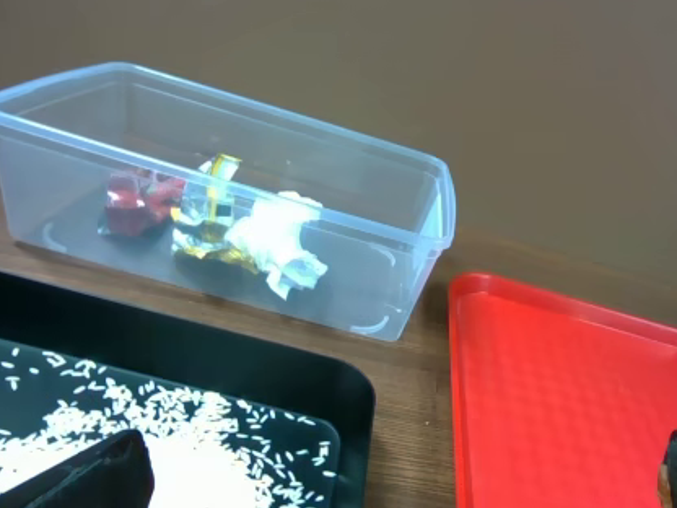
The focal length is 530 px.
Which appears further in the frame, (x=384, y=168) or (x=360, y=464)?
(x=384, y=168)

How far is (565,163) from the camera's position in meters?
0.58

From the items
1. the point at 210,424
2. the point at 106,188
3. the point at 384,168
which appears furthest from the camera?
the point at 384,168

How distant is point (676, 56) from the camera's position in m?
0.51

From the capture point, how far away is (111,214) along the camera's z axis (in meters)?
0.38

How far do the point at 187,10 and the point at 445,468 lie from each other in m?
0.49

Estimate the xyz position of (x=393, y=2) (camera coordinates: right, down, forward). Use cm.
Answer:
(5.5, -25.0, 52.9)

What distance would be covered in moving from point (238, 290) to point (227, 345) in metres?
0.09

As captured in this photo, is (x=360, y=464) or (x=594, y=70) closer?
(x=360, y=464)

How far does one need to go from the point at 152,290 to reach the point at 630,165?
20.27 inches

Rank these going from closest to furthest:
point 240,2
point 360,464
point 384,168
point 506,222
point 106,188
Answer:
point 360,464 < point 106,188 < point 384,168 < point 240,2 < point 506,222

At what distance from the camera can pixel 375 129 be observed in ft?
1.93

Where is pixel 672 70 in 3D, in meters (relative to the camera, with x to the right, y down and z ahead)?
(0.354, -0.196, 0.521)

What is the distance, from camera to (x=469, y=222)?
62.4 cm

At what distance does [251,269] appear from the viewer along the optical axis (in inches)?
15.03

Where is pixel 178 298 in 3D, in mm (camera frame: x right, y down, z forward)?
(-112, 32, 393)

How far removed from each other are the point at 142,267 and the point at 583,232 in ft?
1.60

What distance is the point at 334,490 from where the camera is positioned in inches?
10.91

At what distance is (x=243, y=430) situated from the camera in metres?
0.30

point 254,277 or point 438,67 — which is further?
point 438,67

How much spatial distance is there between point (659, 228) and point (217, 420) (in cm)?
56.2

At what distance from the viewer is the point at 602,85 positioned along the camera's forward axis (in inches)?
21.12

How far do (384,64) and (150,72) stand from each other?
22.5 cm
